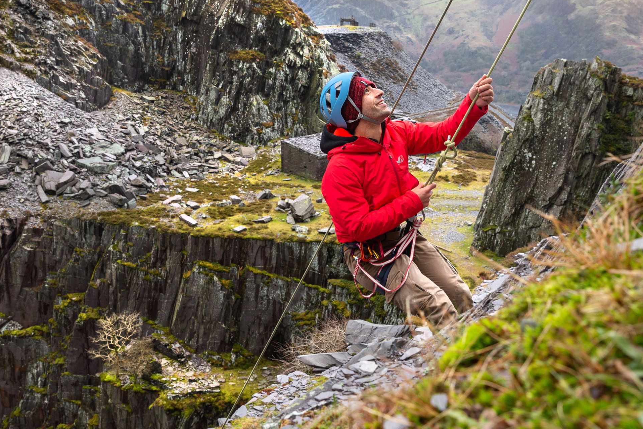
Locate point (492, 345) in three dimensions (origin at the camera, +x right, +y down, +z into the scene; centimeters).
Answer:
(86, 65, 240)

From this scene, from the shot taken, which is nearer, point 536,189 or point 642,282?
point 642,282

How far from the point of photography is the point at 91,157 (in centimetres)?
2415

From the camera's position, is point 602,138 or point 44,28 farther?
point 44,28

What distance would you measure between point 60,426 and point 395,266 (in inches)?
889

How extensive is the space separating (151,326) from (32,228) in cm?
723

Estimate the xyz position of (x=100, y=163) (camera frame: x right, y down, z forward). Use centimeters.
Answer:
(-1119, -262, 2376)

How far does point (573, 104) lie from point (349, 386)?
13.0 metres

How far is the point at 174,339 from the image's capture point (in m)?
20.3

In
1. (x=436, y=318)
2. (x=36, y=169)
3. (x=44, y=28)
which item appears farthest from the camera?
(x=44, y=28)

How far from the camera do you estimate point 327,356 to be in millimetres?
9153

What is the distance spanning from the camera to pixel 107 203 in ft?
73.4

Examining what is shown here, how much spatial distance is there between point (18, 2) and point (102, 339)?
24.9 metres

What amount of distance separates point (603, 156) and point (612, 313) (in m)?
15.2

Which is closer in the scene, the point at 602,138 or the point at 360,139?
the point at 360,139

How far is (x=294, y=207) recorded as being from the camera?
2119 centimetres

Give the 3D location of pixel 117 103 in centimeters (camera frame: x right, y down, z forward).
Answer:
(-1452, -796, 3309)

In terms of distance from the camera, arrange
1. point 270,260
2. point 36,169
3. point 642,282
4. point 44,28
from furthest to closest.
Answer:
point 44,28 > point 36,169 > point 270,260 > point 642,282

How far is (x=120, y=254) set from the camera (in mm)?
20852

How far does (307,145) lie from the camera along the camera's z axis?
2692cm

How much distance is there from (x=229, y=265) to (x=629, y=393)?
18813 mm

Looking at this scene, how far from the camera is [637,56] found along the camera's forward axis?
233 ft

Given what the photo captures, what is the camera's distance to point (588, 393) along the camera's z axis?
1768 mm
